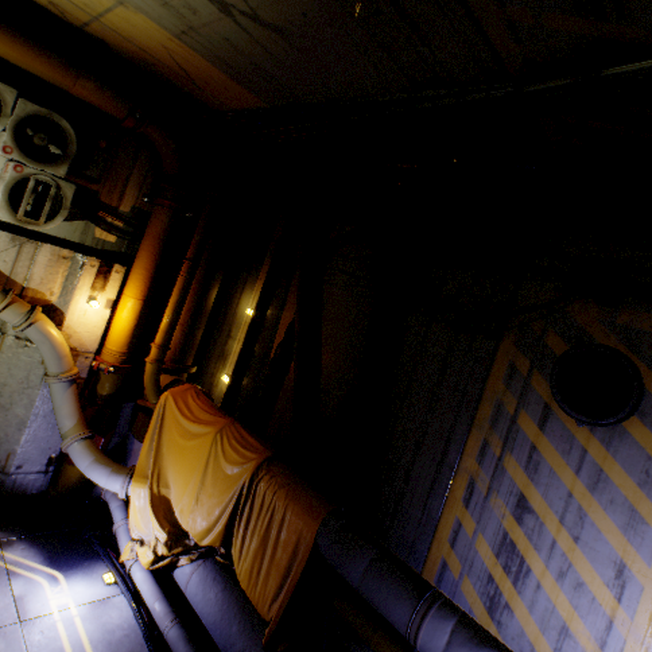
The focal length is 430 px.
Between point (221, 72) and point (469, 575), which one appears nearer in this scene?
point (469, 575)

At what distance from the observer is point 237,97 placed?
6.43 m

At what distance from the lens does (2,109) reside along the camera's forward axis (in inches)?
217

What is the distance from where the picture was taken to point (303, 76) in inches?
198

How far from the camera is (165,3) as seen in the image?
4.46 meters

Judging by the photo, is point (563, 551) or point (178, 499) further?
point (178, 499)

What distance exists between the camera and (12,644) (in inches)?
201

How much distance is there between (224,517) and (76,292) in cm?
419

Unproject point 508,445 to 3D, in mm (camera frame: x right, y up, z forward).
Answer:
(2057, -1313, 4945)

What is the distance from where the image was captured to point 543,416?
4.75 metres

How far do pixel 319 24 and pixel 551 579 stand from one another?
233 inches

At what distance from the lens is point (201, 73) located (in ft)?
19.7

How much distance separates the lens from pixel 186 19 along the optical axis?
15.2 feet

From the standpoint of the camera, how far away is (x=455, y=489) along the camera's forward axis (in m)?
5.27

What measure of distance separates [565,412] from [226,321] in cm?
639

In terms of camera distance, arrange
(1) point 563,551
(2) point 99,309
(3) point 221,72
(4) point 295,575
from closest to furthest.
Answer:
(1) point 563,551, (4) point 295,575, (3) point 221,72, (2) point 99,309

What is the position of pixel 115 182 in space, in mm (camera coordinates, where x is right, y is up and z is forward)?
(-3584, 2472, 7221)

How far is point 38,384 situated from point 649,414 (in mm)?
8218

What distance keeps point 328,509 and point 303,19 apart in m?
5.16

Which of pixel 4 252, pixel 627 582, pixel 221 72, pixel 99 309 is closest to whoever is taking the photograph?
pixel 627 582

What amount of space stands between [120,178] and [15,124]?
5.74 feet

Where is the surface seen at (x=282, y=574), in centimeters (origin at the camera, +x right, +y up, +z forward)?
(-49, -279, 520)

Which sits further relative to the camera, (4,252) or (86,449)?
(86,449)
